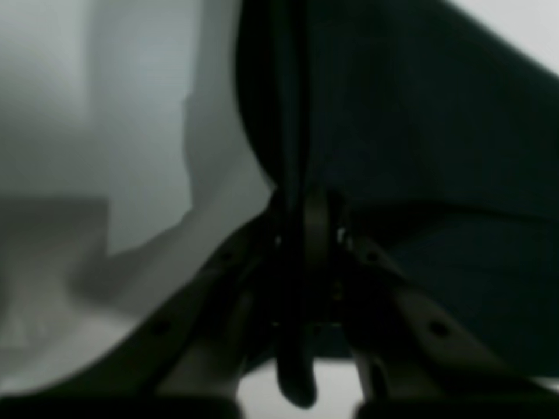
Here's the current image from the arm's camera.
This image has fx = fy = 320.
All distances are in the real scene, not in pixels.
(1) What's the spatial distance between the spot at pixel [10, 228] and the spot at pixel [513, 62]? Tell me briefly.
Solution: Roughly 23.3 cm in a straight line.
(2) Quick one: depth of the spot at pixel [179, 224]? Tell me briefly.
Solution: Roughly 14.9 cm.
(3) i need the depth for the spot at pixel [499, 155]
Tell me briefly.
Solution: The spot at pixel [499, 155] sits about 14.1 cm away.
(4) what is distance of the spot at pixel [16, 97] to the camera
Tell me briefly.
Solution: That's 13.4 cm.
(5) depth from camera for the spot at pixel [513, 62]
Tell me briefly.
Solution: 13.6 cm.
